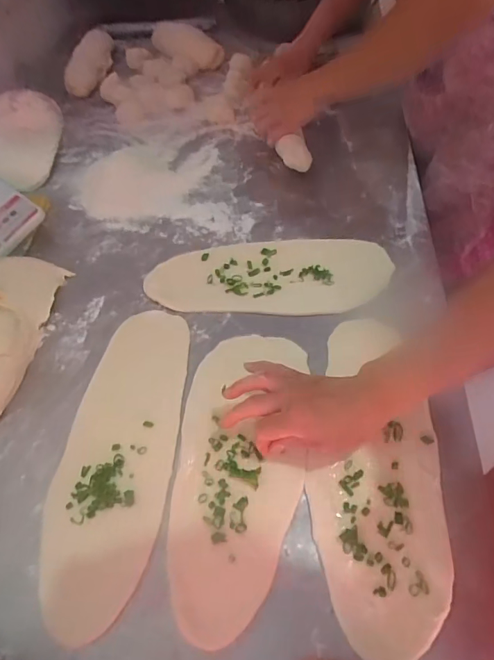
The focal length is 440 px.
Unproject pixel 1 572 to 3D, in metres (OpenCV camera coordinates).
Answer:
(-0.239, 0.236, 0.431)

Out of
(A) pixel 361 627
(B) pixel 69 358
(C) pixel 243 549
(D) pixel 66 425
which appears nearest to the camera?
(A) pixel 361 627

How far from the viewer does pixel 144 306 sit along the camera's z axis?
598 millimetres

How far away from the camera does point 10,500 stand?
0.47m

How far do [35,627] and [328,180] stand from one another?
675mm

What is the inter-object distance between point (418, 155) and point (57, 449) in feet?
2.29

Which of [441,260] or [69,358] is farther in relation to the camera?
[441,260]

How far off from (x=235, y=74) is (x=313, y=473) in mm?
780

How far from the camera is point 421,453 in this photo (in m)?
0.45

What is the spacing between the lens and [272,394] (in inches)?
16.71

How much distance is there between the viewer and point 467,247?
709 mm

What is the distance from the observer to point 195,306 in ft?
1.91

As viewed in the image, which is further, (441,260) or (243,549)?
(441,260)

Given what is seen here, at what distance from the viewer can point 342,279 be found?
1.897 ft

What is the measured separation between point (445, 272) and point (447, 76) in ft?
0.95

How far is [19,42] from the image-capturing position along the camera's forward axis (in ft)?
2.86

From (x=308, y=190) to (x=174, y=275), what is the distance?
0.856 ft

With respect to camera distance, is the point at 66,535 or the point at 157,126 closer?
the point at 66,535

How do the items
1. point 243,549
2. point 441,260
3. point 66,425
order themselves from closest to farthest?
point 243,549
point 66,425
point 441,260

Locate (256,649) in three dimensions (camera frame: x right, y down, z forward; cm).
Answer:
(0.8, 27.0, 37.4)

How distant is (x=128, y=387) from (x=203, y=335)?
0.11m

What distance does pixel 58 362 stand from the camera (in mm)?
553

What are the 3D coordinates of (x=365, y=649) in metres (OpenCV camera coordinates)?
(0.097, 0.263, 0.364)
